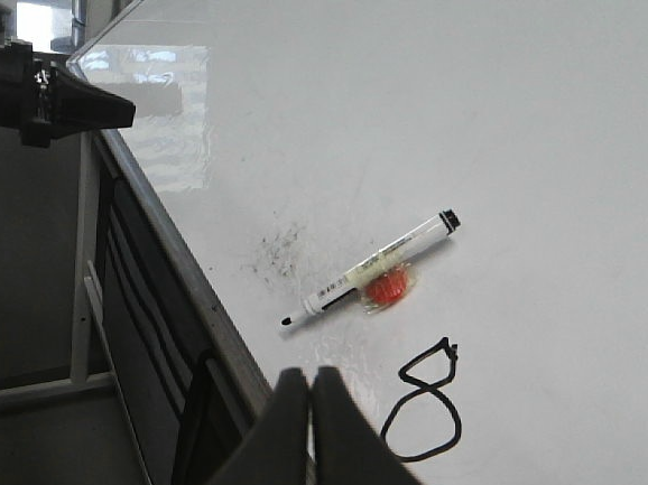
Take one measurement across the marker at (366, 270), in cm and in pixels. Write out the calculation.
Physical span ≈ 14.4 cm
Edge pixels: (281, 323), (455, 217)
Apparent span = √((455 - 281)² + (323 - 217)²) = 204 px
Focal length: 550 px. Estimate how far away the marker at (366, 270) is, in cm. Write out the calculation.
Depth = focal length × physical span / apparent span = 550 × 14.4 / 204 = 38.8 cm
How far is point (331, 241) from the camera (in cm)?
42.3
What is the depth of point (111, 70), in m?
0.773
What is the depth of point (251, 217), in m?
0.481
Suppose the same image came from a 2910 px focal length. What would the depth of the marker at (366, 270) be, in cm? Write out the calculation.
Depth = focal length × physical span / apparent span = 2910 × 14.4 / 204 = 205.4 cm
